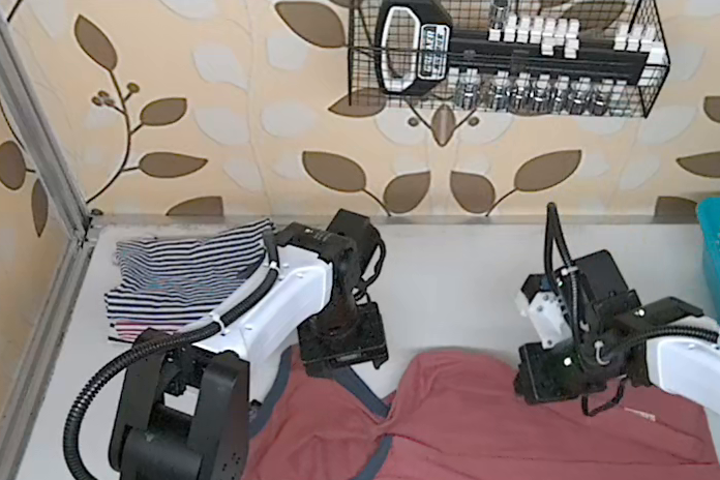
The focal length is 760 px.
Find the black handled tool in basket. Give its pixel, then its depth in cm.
(416, 43), 84.7 cm
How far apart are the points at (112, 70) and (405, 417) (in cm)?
62.3
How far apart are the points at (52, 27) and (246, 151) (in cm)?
30.5
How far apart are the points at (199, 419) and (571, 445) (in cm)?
55.8
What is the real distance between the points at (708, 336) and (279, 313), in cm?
36.2
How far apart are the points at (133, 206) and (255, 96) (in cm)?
31.4
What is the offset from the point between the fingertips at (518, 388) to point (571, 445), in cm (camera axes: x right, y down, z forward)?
7.2, 7.6, 2.9
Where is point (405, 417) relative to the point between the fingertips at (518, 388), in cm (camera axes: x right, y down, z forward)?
-14.1, 4.3, 4.2
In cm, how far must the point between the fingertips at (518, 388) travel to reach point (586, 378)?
15.6
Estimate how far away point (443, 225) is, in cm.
125.3
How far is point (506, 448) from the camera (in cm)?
96.9
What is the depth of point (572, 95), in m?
0.895
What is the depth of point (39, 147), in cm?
112.4
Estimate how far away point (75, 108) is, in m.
1.111
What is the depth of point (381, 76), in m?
0.881
